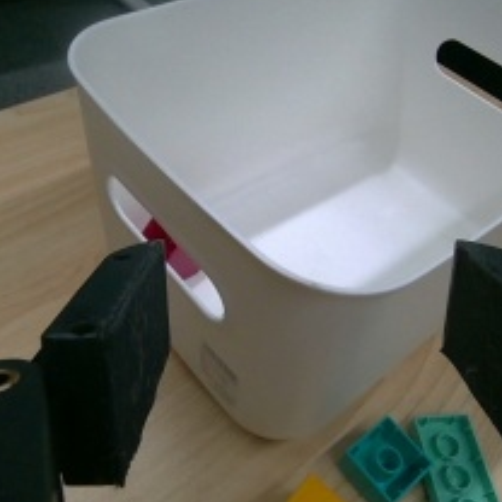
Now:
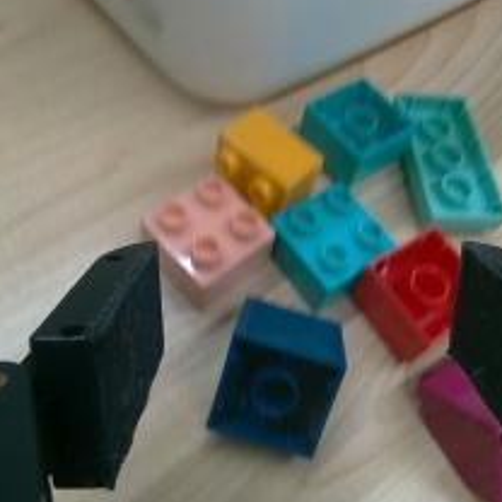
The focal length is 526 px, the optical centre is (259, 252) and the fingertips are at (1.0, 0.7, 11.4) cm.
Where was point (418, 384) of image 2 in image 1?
out of view
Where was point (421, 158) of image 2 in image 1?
[437, 477]
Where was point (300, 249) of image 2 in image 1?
out of view
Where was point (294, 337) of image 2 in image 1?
out of view
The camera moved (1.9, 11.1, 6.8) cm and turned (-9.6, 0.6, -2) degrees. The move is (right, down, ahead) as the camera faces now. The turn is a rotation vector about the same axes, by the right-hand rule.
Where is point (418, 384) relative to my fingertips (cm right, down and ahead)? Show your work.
In image 1: out of view, so can't triangulate
Estimated depth ≈ 16.1 cm
Right of the camera = (x − centre x) × depth ÷ focal length = (418 − 259) × 16.1 ÷ 526 = 4.9 cm
Down from the camera = (y − centre y) × depth ÷ focal length = (384 − 252) × 16.1 ÷ 526 = 4.0 cm
From the fingertips = (right, down, depth) − fingertips = (4.9, 4.0, 16.1) − (1.0, 0.7, 11.4) = (3.9, 3.3, 4.7) cm
Between the fingers? no
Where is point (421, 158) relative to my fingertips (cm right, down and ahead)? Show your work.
In image 1: (437, 477)
Lens distortion: small
With the camera's turn undone = (437, 477) rotated by (9.6, -0.6, 2) degrees = (415, 384)
Shift in y = 384 − 158 = 226 px
Pixels from centre = 384 − 252 = 132 px
Depth = (focal length × move down − pixels from centre × move ahead) ÷ shift = (526 × 11.1 − 132 × 6.8) ÷ 226 = (5838.6 − 897.6) ÷ 226 = 4941 ÷ 226 = 21.9 cm
Right of the camera = (x − centre x) × depth ÷ focal length = (421 − 259) × 21.9 ÷ 526 = 6.7 cm
Down from the camera = (y − centre y) × depth ÷ focal length = (158 − 252) × 21.9 ÷ 526 = -3.9 cm
From the fingertips = (right, down, depth) − fingertips = (6.7, -3.9, 21.9) − (1.0, 0.7, 11.4) = (5.7, -4.6, 10.5) cm
Between the fingers? no
